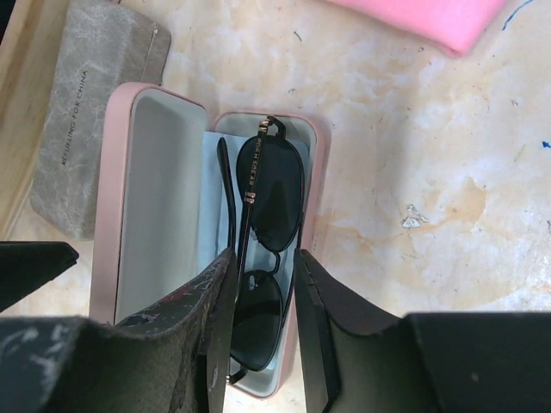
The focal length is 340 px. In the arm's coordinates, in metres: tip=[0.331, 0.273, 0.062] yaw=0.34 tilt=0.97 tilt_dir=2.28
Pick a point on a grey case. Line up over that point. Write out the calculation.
Grey case: pixel (114, 46)
Going straight down, the gripper lands at: (302, 246)
Offset right in the picture ≈ -0.113 m
Offset up in the picture ≈ 0.119 m
Picture right, in the arm's axes = (cos(yaw), sin(yaw)) = (cos(0.34), sin(0.34)) = (0.943, 0.333)
Picture up, in the arm's axes = (-sin(yaw), cos(yaw)) = (-0.333, 0.943)
Move = offset right × picture right + offset up × picture up = -0.113 × (0.943, 0.333) + 0.119 × (-0.333, 0.943) = (-0.146, 0.075) m
Target = tip + move = (0.331, 0.273) + (-0.146, 0.075) = (0.185, 0.348) m
Distance to move = √((-0.146)² + 0.075²) = 0.164 m
Already lined up (within 0.02 m)? 0.164 ≥ 0.02, so no
